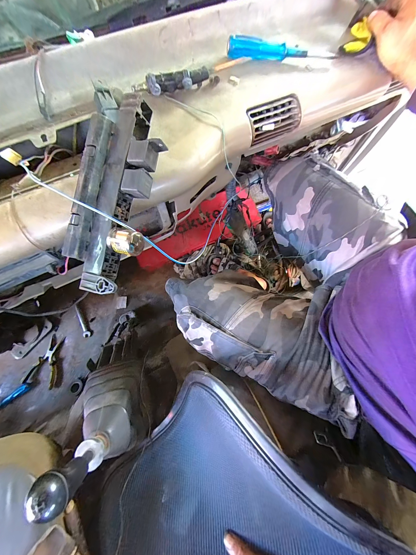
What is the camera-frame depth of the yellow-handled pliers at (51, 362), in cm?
78.6
